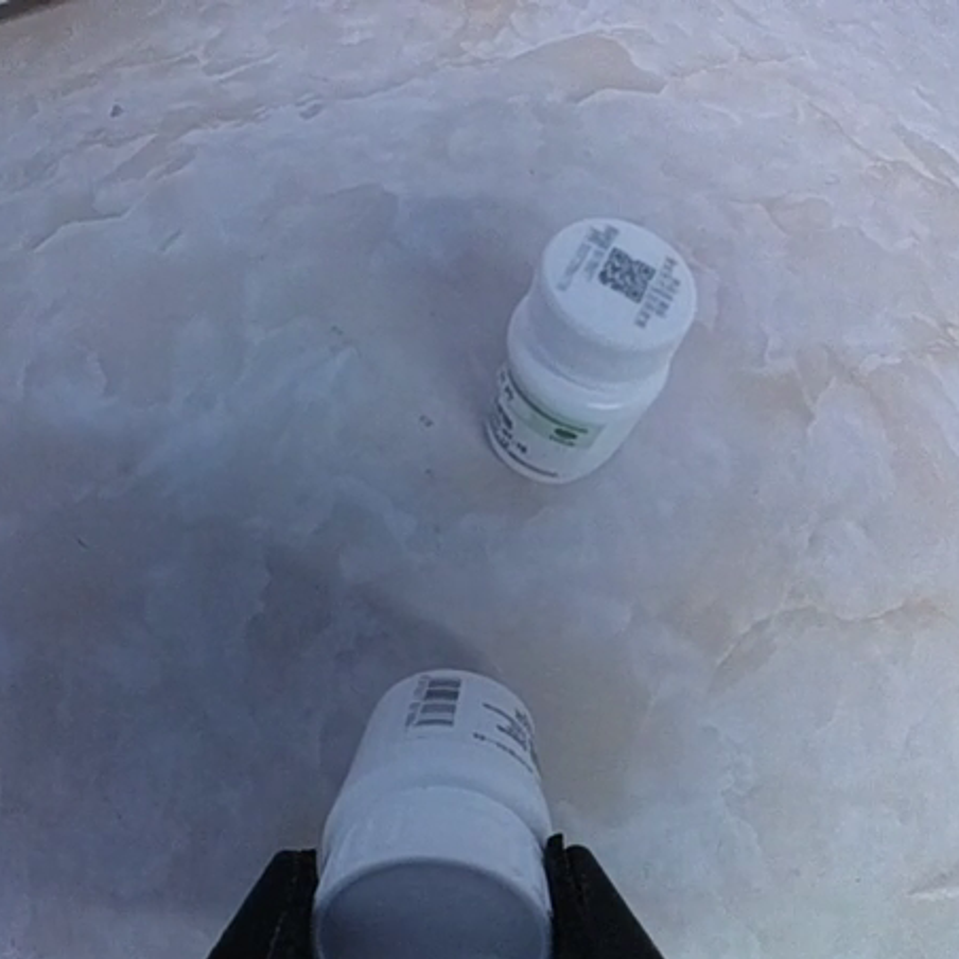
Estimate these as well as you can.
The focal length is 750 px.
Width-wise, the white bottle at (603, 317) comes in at 0.028 meters.
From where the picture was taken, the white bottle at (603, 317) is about 0.106 meters away.
